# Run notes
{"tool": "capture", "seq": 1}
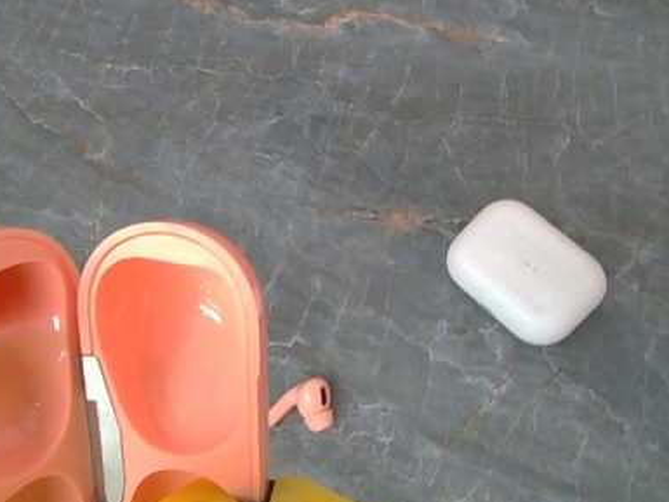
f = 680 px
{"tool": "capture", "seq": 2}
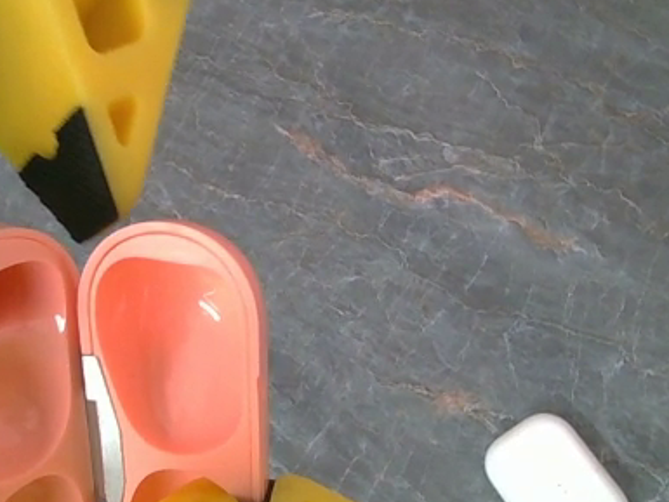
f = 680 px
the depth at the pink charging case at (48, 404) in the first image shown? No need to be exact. about 8 centimetres
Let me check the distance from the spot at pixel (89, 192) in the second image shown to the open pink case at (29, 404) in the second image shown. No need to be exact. about 3 centimetres
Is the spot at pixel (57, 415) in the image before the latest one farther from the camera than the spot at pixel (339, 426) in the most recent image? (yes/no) no
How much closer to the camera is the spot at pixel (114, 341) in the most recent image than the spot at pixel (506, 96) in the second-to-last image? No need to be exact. 25 centimetres
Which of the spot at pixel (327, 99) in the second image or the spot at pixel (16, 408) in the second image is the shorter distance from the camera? the spot at pixel (16, 408) in the second image
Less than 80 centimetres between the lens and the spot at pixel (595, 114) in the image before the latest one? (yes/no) yes
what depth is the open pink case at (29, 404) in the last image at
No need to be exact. about 8 centimetres
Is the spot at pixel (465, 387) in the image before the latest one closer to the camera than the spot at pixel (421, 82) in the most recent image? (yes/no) yes
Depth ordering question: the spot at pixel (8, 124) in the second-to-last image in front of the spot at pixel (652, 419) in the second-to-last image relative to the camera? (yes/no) no
